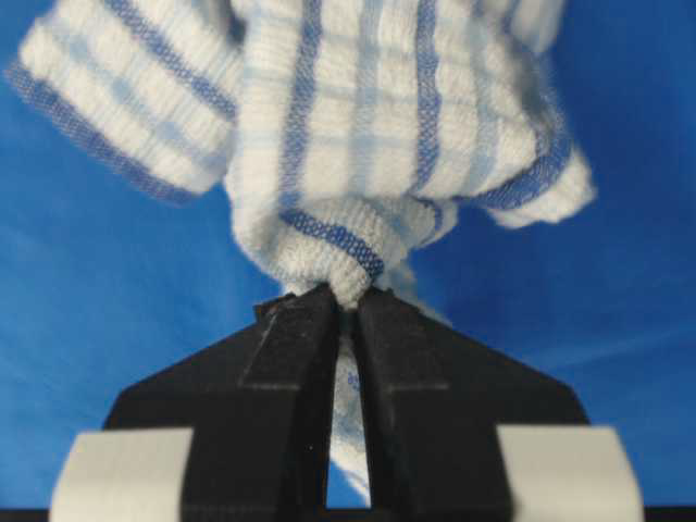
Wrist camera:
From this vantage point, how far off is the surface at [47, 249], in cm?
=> 23.8 centimetres.
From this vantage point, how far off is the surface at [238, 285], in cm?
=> 23.7 centimetres.
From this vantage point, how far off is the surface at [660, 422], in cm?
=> 23.7 centimetres.
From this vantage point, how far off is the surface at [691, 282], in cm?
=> 23.8 centimetres.
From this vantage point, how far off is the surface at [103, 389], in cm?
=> 23.7 centimetres.
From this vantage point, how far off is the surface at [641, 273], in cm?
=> 23.8 centimetres.
